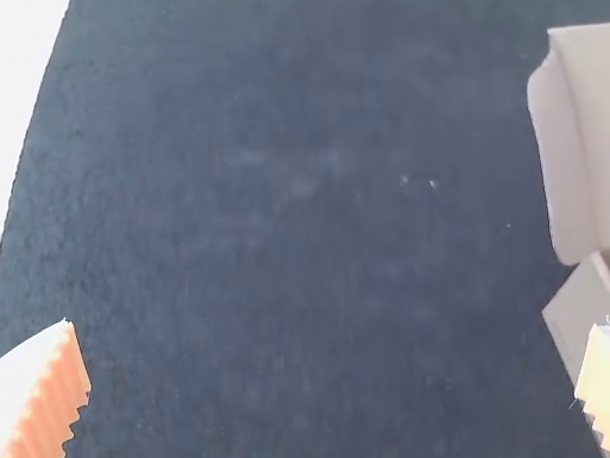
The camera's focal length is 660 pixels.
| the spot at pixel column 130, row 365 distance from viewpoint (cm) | 38 |
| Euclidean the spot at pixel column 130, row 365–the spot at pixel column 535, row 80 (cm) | 28 |
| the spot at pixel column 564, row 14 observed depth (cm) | 56 |
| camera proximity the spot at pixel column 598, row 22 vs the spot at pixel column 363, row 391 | spot at pixel column 363, row 391 |
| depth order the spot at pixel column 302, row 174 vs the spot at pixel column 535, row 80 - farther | spot at pixel column 302, row 174 |
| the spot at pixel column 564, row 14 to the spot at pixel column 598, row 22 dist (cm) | 4 |
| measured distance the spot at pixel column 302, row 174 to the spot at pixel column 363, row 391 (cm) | 16 |
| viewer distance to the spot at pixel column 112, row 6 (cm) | 54 |
